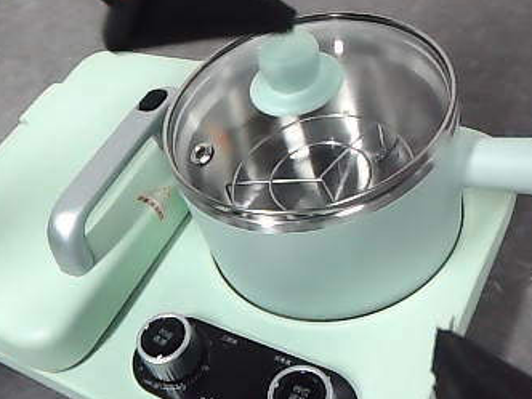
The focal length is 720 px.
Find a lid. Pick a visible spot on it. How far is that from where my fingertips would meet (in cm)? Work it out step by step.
Where the fingertips would meet: at (190, 356), depth ≈ 12.3 cm
Lid: at (302, 128), depth ≈ 38.5 cm
Forward = object depth − fingertip depth = 38.5 − 12.3 = 26.2 cm
Right of the fingertips ≈ 6.2 cm
Down from the fingertips ≈ -5.9 cm
Distance = √(forward² + right² + down²) = √(26.2² + 6.2² + (-5.9)²) = 27.6 cm
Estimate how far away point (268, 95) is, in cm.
37.6
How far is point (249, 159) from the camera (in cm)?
39.4
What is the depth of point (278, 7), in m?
0.337
